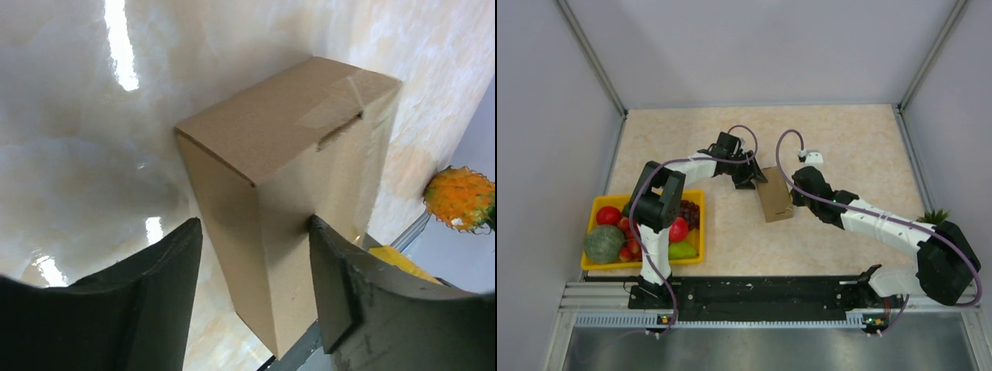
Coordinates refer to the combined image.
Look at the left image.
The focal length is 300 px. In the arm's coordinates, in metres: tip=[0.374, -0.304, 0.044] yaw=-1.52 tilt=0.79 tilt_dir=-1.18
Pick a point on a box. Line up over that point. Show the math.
Box: at (286, 170)
Where the gripper would land: (253, 224)
Gap right in the picture ≈ -0.007 m, after correcting for the viewing angle (in raw pixels, the point is right of the landing spot)
Gap up in the picture ≈ 0.046 m
Picture right, in the arm's axes = (cos(yaw), sin(yaw)) = (cos(-1.52), sin(-1.52)) = (0.051, -0.999)
Picture up, in the arm's axes = (-sin(yaw), cos(yaw)) = (0.999, 0.051)
Move = gap right × picture right + gap up × picture up = -0.007 × (0.051, -0.999) + 0.046 × (0.999, 0.051) = (0.046, 0.009) m
Goal = tip + move = (0.374, -0.304) + (0.046, 0.009) = (0.420, -0.295) m
Distance to move = √(0.046² + 0.009²) = 0.047 m
Lined up before the move (within 0.02 m)? 0.047 ≥ 0.02, so no
